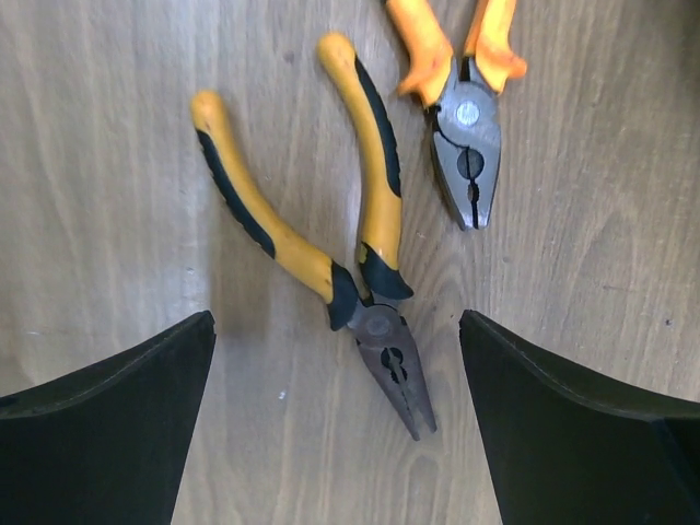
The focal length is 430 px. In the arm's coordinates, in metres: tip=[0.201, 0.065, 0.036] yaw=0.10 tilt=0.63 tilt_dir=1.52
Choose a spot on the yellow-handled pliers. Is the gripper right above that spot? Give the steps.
Yellow-handled pliers: pixel (380, 328)
Going straight down, the gripper lands at: (332, 308)
Offset right in the picture ≈ 0.018 m
Offset up in the picture ≈ -0.010 m
Picture right, in the arm's axes = (cos(yaw), sin(yaw)) = (cos(0.10), sin(0.10)) = (0.995, 0.100)
Picture up, in the arm's axes = (-sin(yaw), cos(yaw)) = (-0.100, 0.995)
Move = offset right × picture right + offset up × picture up = 0.018 × (0.995, 0.100) + (-0.010) × (-0.100, 0.995) = (0.019, -0.008) m
New position = tip + move = (0.201, 0.065) + (0.019, -0.008) = (0.220, 0.057) m
Distance to move = √(0.019² + (-0.008)²) = 0.021 m
Lined up (within 0.02 m)? 0.021 ≥ 0.02, so no
